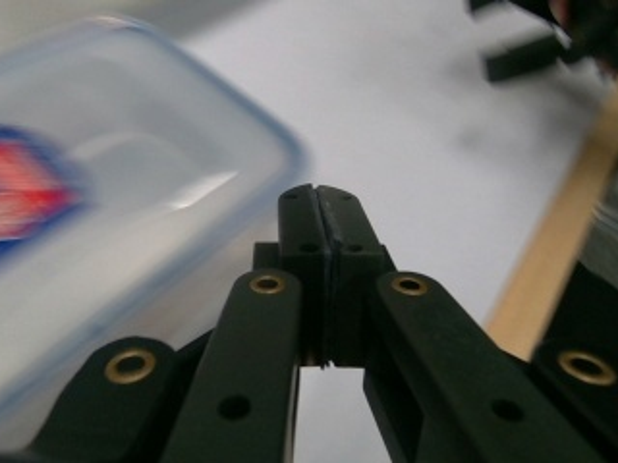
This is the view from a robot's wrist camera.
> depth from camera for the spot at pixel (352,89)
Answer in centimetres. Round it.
30 cm or so.
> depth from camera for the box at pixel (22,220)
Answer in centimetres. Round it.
20 cm or so.
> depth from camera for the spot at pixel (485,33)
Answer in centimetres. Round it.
39 cm or so.
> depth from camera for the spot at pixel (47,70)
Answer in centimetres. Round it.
25 cm or so.
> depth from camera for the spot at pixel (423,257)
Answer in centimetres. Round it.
23 cm or so.
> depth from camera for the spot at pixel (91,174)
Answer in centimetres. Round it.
22 cm or so.
